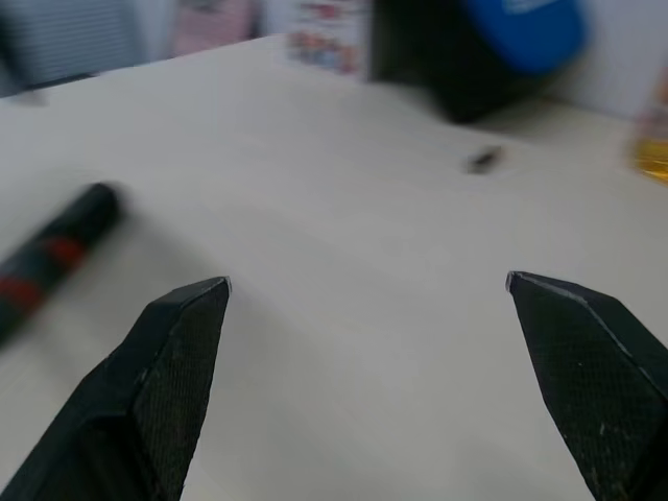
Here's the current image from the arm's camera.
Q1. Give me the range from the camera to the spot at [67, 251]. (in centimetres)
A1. 27.6 cm from the camera.

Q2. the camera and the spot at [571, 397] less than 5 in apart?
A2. yes

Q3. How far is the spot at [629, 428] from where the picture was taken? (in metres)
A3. Roughly 0.062 m from the viewpoint.

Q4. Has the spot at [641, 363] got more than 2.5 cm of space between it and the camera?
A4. yes

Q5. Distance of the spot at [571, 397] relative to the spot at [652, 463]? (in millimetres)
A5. ~17 mm

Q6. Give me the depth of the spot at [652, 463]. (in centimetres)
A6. Close to 6.0 cm.

